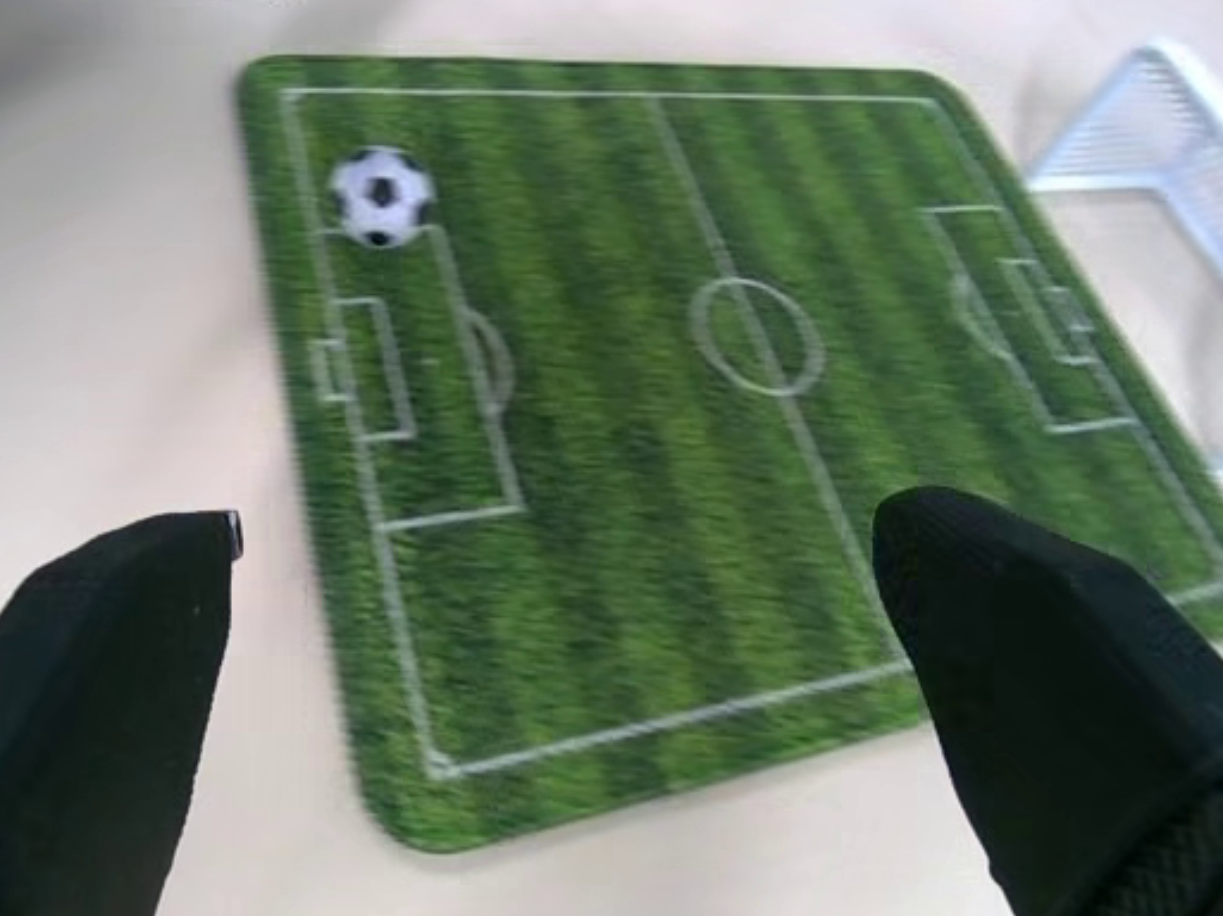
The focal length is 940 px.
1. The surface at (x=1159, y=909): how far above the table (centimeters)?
Measured up from the table, the surface at (x=1159, y=909) is at 11.8 centimeters.
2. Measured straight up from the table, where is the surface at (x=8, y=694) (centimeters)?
The surface at (x=8, y=694) is 10.7 centimeters above the table.
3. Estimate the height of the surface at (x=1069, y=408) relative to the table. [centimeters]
Measured up from the table, the surface at (x=1069, y=408) is at 0.0 centimeters.
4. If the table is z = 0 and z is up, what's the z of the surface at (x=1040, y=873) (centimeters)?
The surface at (x=1040, y=873) is 10.6 centimeters above the table.
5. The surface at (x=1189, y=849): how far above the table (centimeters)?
Relative to the table, the height of the surface at (x=1189, y=849) is 12.3 centimeters.
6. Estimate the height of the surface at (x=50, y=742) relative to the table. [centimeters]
Relative to the table, the height of the surface at (x=50, y=742) is 10.7 centimeters.
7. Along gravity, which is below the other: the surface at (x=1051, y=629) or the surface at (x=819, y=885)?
The one that's lower is the surface at (x=819, y=885).
